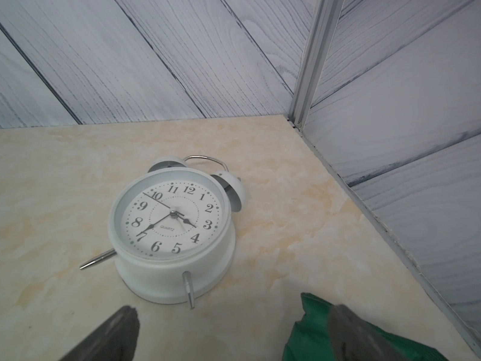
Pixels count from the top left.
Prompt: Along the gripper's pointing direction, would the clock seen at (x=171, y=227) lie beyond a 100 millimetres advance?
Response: no

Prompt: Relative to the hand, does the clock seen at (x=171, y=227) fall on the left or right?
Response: left

